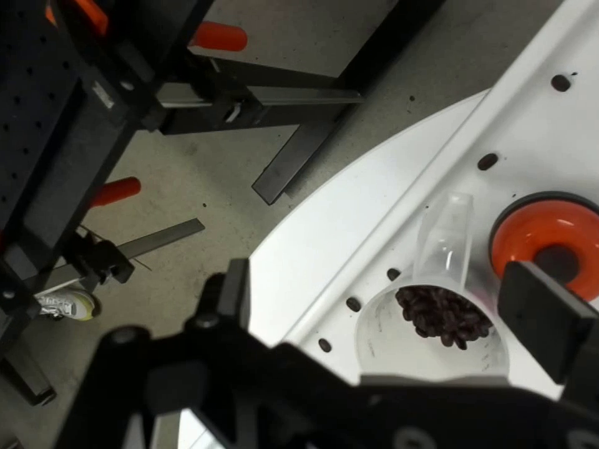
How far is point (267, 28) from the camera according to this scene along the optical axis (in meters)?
1.065

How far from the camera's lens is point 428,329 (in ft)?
1.089

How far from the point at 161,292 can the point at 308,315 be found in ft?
3.858

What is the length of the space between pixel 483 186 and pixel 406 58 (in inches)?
32.13

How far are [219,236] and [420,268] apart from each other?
1081 mm

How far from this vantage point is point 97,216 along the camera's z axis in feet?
4.732

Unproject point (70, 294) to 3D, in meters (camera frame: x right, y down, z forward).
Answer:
(-0.766, 0.232, 1.508)

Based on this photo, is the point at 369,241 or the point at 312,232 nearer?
the point at 369,241

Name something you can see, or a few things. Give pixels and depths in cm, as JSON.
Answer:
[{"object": "red lid", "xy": [555, 224], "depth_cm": 26.1}, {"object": "handle", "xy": [442, 249], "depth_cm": 25.1}]

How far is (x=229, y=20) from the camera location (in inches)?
43.13

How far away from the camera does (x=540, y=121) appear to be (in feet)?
0.922

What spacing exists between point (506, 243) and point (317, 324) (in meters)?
0.156

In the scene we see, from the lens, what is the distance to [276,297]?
1.277 feet

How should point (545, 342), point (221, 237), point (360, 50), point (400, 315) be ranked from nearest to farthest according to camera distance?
point (545, 342), point (400, 315), point (360, 50), point (221, 237)

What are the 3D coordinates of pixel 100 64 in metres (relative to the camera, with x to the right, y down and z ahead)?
(-0.108, -0.087, 0.245)

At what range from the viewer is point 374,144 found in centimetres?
111.0

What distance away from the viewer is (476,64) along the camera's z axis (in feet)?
3.250

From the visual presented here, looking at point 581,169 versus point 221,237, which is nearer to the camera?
point 581,169
